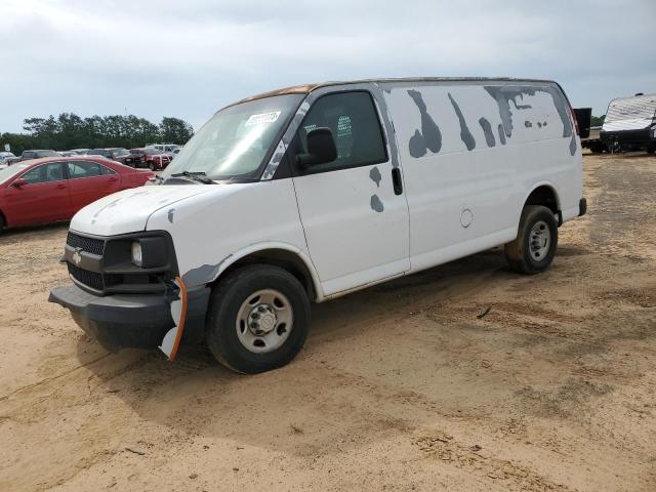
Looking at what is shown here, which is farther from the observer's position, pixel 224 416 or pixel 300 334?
pixel 300 334

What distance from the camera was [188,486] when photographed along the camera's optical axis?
277cm

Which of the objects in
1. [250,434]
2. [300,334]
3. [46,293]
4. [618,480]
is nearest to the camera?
[618,480]

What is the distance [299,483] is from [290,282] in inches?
60.3

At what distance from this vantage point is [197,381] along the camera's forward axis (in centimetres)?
395

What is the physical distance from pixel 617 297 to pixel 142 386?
173 inches

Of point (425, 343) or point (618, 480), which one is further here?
point (425, 343)

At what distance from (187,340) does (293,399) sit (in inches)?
31.7

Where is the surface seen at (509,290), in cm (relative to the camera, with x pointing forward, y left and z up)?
(573, -192, -47)

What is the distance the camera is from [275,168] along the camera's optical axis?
3.91 m

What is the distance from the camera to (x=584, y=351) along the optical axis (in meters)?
4.09

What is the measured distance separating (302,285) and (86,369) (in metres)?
1.82

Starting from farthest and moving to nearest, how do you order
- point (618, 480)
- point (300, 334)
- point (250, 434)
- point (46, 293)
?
point (46, 293)
point (300, 334)
point (250, 434)
point (618, 480)

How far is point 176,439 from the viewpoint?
3.22 metres

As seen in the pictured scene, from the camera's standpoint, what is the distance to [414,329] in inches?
186

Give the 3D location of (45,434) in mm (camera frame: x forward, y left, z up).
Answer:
(3379, 1759, -1172)

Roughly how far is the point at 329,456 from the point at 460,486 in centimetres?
71

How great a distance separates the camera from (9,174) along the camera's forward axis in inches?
441

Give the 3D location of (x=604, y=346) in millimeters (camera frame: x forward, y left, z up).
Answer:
(4145, -2111, -772)

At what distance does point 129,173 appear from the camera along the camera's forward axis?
1261cm

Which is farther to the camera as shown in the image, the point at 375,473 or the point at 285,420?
the point at 285,420

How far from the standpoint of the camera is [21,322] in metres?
5.46

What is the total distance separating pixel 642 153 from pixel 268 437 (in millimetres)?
25900
